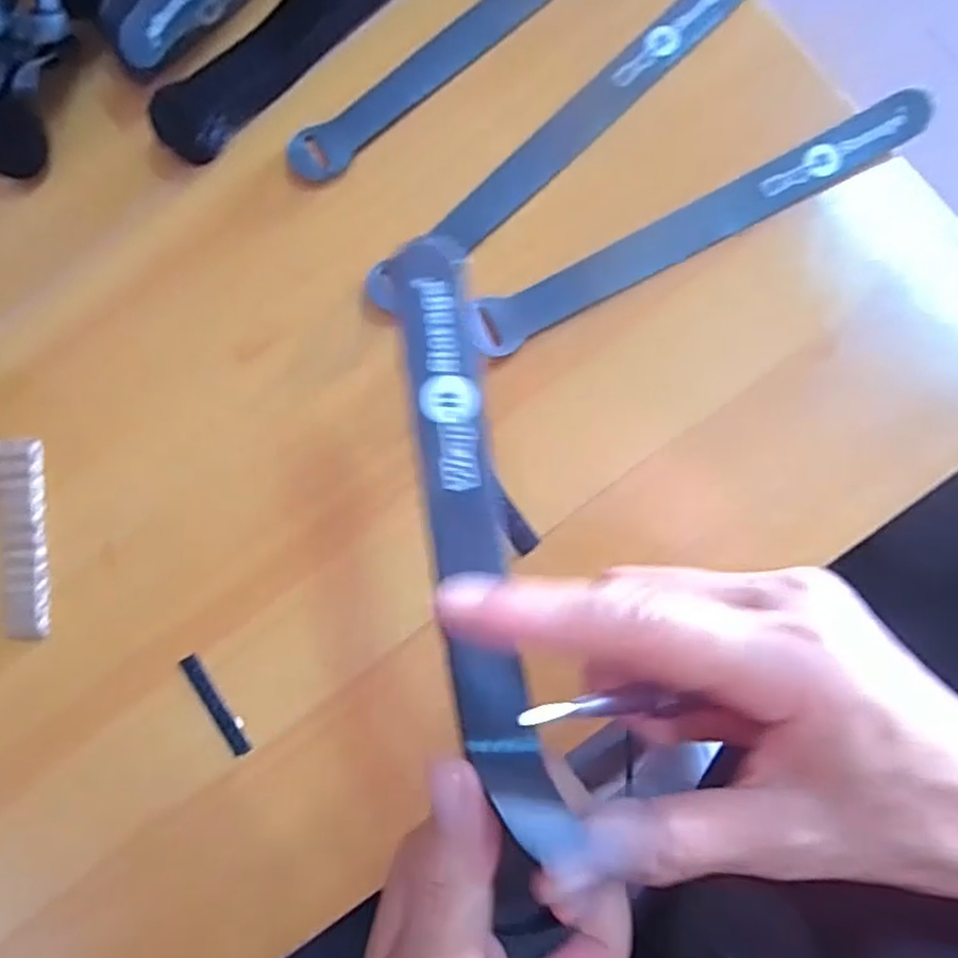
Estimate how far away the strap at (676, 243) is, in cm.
29.4
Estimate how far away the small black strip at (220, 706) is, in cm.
30.8
